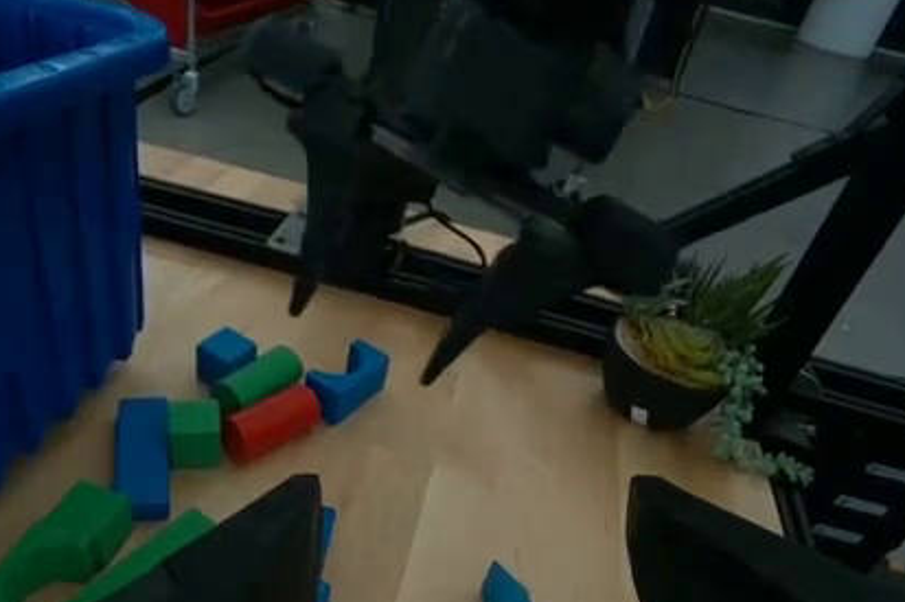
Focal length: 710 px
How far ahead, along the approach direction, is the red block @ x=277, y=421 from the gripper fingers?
Roughly 0.32 m.
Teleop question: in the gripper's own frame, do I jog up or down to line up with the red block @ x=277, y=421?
Down.
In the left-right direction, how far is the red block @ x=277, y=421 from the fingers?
Left 0.10 m.
